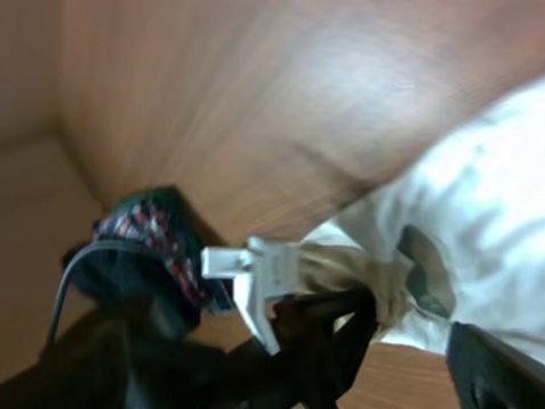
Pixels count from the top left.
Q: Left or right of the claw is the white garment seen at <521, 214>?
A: right
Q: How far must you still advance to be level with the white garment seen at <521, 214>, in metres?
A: 0.113 m
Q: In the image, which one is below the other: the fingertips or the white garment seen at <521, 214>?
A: the fingertips
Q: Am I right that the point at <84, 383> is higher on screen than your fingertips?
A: no
